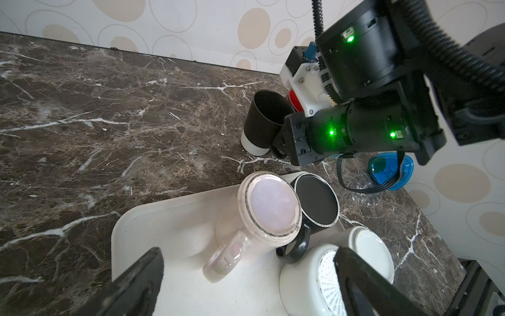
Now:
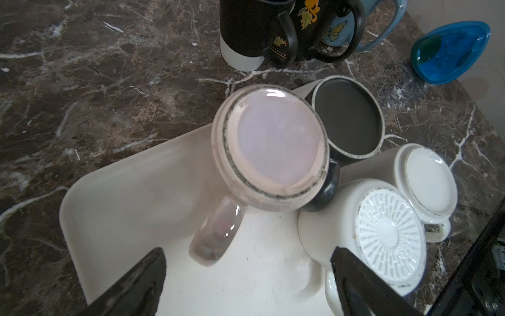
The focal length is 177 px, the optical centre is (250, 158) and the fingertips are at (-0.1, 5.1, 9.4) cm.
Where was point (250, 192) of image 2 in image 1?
[255, 228]
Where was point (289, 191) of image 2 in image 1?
[277, 232]
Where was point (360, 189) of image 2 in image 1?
[323, 249]
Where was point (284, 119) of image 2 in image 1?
[277, 193]
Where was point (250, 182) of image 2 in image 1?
[257, 222]
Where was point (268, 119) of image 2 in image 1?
[269, 191]
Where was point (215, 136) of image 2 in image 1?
[241, 194]
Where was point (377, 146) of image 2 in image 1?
[334, 221]
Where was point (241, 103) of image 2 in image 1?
[256, 179]
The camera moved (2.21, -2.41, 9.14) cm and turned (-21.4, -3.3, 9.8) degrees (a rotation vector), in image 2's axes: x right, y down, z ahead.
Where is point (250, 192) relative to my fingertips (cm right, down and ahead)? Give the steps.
Match in image 1: (255, 228)
Lens distortion: small, but non-square pixels can throw off triangulation
Estimated depth ≈ 10.1 cm
Right of the camera = (x - centre x) × depth / focal length = (250 - 250) × 10.1 / 177 = 0.0 cm
Down from the camera = (y - centre y) × depth / focal length = (192 - 158) × 10.1 / 177 = 1.9 cm
Offset = (right, down, depth) - fingertips = (0.0, 1.9, 10.1) - (-0.1, 5.1, 9.4) = (0.1, -3.2, 0.7) cm
Between the fingers? no
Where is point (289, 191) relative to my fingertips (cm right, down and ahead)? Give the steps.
Match in image 1: (277, 232)
Lens distortion: small, but non-square pixels can throw off triangulation
Estimated depth ≈ 10.6 cm
Right of the camera = (x - centre x) × depth / focal length = (289 - 250) × 10.6 / 177 = 2.3 cm
Down from the camera = (y - centre y) × depth / focal length = (191 - 158) × 10.6 / 177 = 2.0 cm
Offset = (right, down, depth) - fingertips = (2.3, 2.0, 10.6) - (-0.1, 5.1, 9.4) = (2.4, -3.1, 1.2) cm
Between the fingers? no
